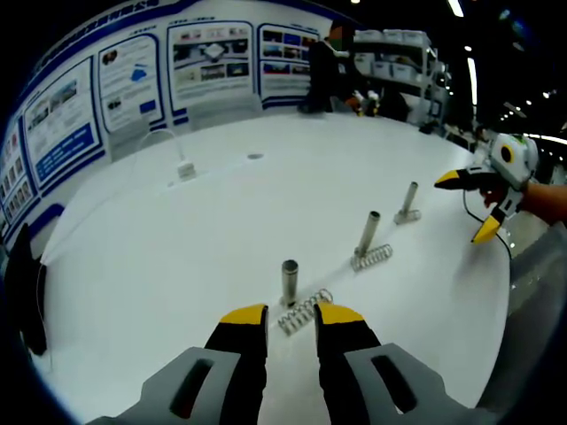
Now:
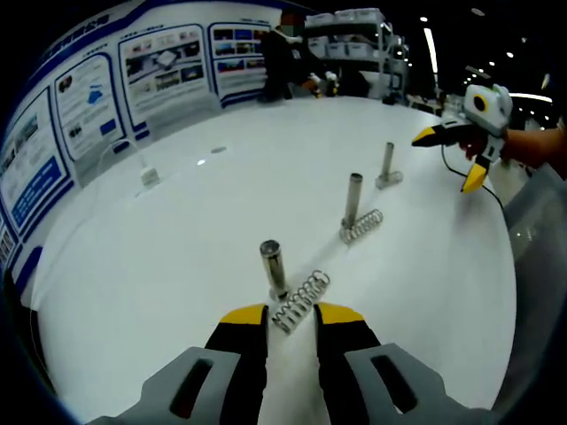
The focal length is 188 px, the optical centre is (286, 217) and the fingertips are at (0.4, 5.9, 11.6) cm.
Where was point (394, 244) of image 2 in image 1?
[397, 279]
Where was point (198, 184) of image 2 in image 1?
[230, 187]
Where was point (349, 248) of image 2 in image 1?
[356, 275]
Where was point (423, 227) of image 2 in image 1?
[427, 267]
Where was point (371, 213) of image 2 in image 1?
[382, 247]
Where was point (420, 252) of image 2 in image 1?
[418, 291]
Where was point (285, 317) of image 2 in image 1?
[289, 322]
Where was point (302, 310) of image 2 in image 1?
[304, 319]
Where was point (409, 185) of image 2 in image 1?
[426, 224]
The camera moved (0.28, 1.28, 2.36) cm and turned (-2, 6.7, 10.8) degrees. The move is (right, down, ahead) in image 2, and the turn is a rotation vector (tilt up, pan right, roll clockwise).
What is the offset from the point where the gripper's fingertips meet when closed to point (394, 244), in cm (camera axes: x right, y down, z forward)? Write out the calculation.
Same point in image 1: (397, 279)
Lens distortion: too large to triangulate
Depth by eye ≈ 16.3 cm
Right of the camera ≈ 10.6 cm
Down from the camera ≈ 2.7 cm
From the fingertips = (right, down, depth) − fingertips = (10.6, 2.7, 16.3) − (0.4, 5.9, 11.6) = (10.2, -3.2, 4.7) cm
Between the fingers? no
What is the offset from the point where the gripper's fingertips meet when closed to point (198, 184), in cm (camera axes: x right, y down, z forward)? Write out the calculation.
Same point in image 1: (230, 187)
Lens distortion: small
Corrected for the turn = (230, 187) rotated by (2, -6.7, -10.8) degrees = (199, 193)
Parallax in y = 193 − 184 = 9 px, too small to triangulate
Depth by eye ≈ 28.2 cm
Right of the camera ≈ -14.6 cm
Down from the camera ≈ -5.4 cm
From the fingertips = (right, down, depth) − fingertips = (-14.6, -5.4, 28.2) − (0.4, 5.9, 11.6) = (-15.0, -11.3, 16.6) cm
Between the fingers? no
